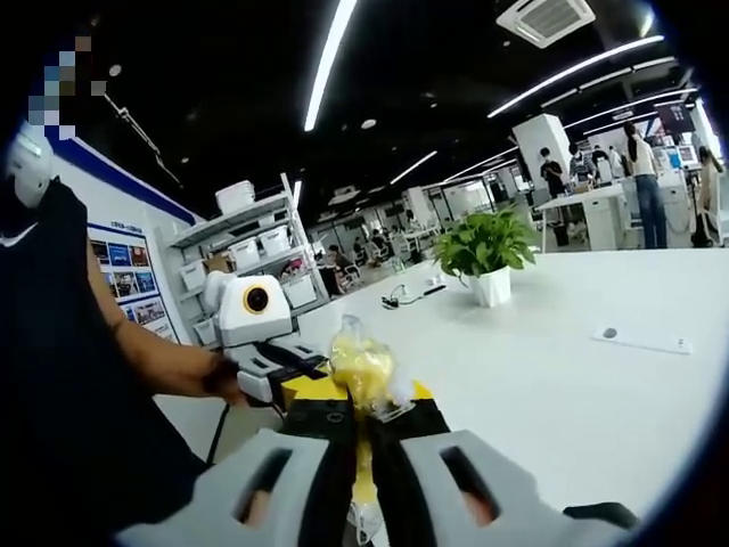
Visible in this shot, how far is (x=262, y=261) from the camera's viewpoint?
2.081m

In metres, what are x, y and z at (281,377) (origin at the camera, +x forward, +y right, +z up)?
(0.145, -0.057, -0.074)

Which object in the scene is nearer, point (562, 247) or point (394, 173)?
point (562, 247)

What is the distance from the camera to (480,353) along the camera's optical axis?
53.3 cm

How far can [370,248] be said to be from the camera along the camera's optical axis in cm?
562.1

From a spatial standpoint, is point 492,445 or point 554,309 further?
point 554,309

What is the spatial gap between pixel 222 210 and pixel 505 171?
572.3 centimetres

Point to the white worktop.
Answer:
[592,388]

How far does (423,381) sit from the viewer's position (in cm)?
52.2

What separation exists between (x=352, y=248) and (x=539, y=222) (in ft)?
14.271

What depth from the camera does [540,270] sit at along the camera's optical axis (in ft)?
2.802

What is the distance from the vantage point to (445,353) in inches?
23.62

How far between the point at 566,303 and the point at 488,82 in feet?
11.386

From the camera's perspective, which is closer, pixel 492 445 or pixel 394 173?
pixel 492 445

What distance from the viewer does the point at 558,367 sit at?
1.123ft

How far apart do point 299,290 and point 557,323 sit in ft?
6.545

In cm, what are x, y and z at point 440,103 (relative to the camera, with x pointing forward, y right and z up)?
(281.9, 110.7, 248.5)

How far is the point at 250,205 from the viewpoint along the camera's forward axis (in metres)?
2.060
